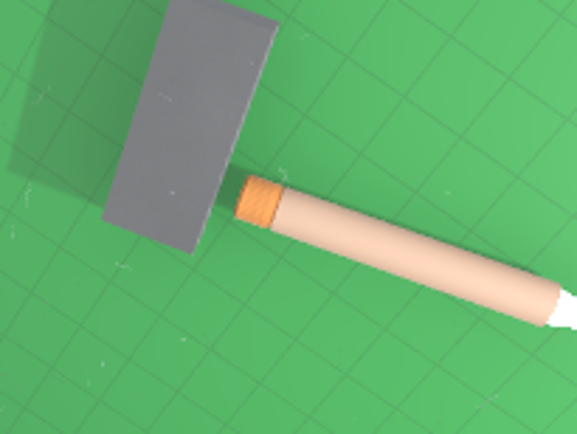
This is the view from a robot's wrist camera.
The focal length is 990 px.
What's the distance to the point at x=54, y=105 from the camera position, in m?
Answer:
~0.302m.
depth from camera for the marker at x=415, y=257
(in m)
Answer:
~0.294m.
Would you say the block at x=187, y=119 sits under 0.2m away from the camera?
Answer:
No.
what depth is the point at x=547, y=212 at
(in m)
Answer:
~0.301m.
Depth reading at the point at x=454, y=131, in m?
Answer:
~0.296m.
